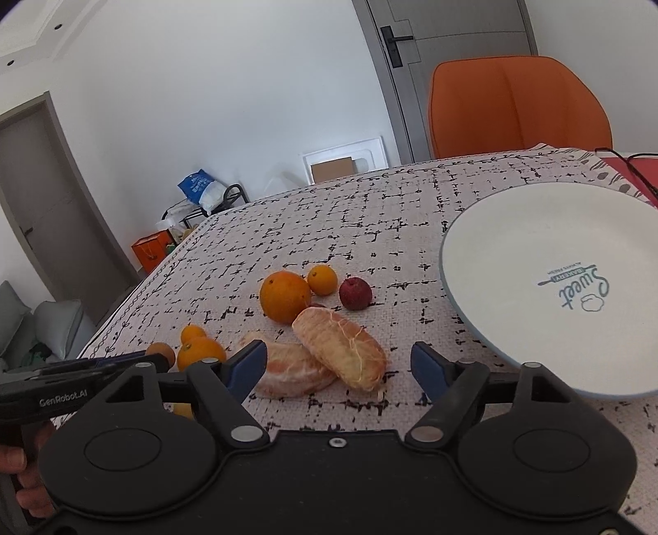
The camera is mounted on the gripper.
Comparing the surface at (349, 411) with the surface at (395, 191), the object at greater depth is the surface at (395, 191).
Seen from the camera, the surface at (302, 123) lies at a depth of 1578 mm.
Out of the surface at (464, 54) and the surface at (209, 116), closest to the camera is the surface at (464, 54).
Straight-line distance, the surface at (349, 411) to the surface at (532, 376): 111 mm.
